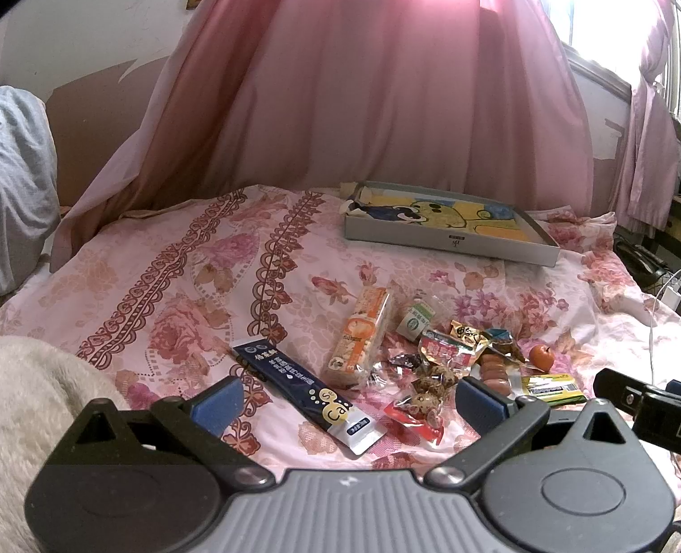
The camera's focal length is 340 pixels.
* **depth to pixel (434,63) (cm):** 60.8
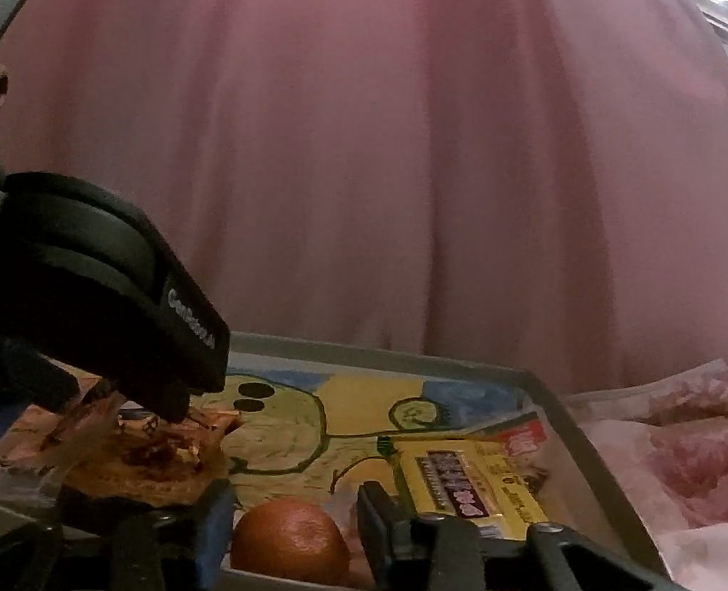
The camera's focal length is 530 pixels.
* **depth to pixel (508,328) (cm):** 49.9
